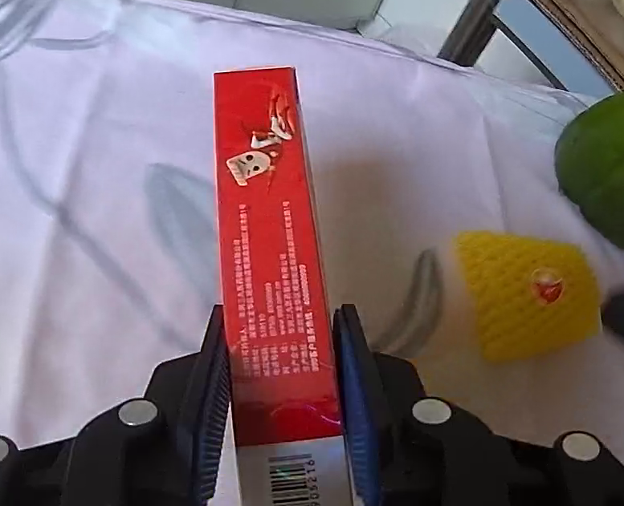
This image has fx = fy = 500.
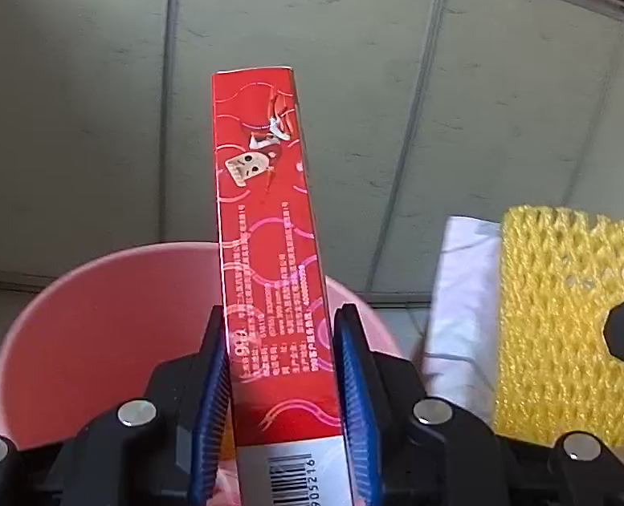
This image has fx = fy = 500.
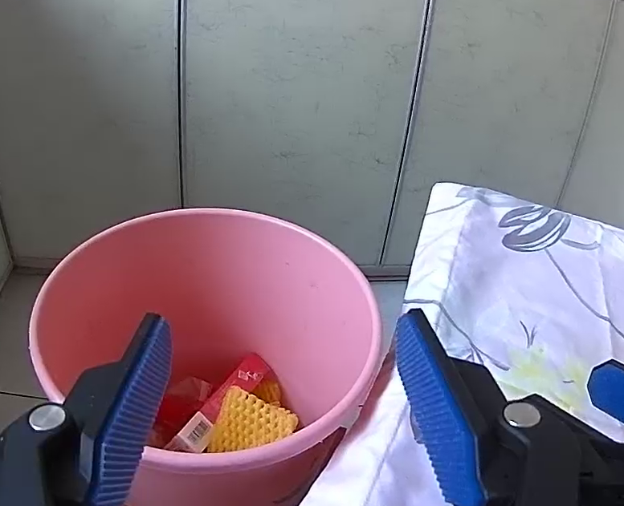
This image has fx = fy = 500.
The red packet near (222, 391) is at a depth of 39.5 cm.
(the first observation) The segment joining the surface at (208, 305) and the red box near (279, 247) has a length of 7.2 cm.
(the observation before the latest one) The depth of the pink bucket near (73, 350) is 28.8 cm.
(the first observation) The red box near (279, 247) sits 11.4 cm from the camera.
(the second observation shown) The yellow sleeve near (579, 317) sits 13.8 cm from the camera.
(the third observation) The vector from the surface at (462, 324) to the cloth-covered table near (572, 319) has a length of 9.8 cm.
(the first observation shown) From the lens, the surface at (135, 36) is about 21.7 cm away.
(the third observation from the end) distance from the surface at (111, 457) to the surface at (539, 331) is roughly 18.6 cm
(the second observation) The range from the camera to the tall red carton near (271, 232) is 11.6 cm.
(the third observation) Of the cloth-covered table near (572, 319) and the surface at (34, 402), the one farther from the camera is the surface at (34, 402).
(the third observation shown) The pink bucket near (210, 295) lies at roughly 42.0 cm from the camera.
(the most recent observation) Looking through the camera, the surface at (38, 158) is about 78.2 cm away.
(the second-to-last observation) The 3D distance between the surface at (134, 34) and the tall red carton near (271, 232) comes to 64.0 cm.
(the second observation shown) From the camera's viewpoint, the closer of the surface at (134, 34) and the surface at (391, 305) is the surface at (134, 34).
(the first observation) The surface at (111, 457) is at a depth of 6.8 cm.
